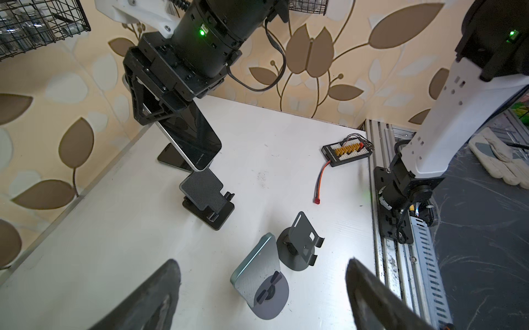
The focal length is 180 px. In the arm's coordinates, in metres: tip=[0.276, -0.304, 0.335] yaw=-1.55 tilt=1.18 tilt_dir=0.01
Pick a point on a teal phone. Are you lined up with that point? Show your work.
Teal phone: pixel (258, 265)
Spot straight below the gripper: (260, 313)
Error right in the picture ≈ -0.004 m
Error up in the picture ≈ 0.036 m
Picture right, in the arm's axes = (cos(yaw), sin(yaw)) = (cos(-1.55), sin(-1.55)) = (0.021, -1.000)
Picture up, in the arm's axes = (-sin(yaw), cos(yaw)) = (1.000, 0.021)
Move = error right × picture right + error up × picture up = -0.004 × (0.021, -1.000) + 0.036 × (1.000, 0.021) = (0.036, 0.005) m
Goal = tip + move = (0.276, -0.304) + (0.036, 0.005) = (0.312, -0.299) m
Distance to move = √(0.036² + 0.005²) = 0.036 m
Lined up (within 0.02 m)? 0.036 ≥ 0.02, so no
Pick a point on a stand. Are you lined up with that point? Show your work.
Stand: pixel (206, 197)
Spot straight below the gripper: (260, 313)
Error right in the picture ≈ -0.109 m
Error up in the picture ≈ 0.170 m
Picture right, in the arm's axes = (cos(yaw), sin(yaw)) = (cos(-1.55), sin(-1.55)) = (0.021, -1.000)
Picture up, in the arm's axes = (-sin(yaw), cos(yaw)) = (1.000, 0.021)
Move = error right × picture right + error up × picture up = -0.109 × (0.021, -1.000) + 0.170 × (1.000, 0.021) = (0.168, 0.113) m
Goal = tip + move = (0.276, -0.304) + (0.168, 0.113) = (0.444, -0.191) m
Distance to move = √(0.168² + 0.113²) = 0.202 m
Lined up (within 0.02 m)? 0.202 ≥ 0.02, so no
